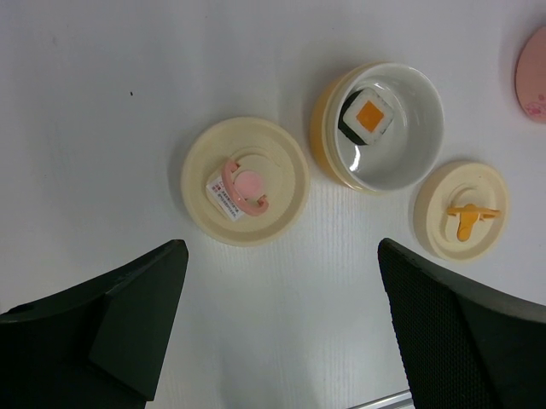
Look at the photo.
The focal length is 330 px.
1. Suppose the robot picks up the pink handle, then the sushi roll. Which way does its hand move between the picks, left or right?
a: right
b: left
a
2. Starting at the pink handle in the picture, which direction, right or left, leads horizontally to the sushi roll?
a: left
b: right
b
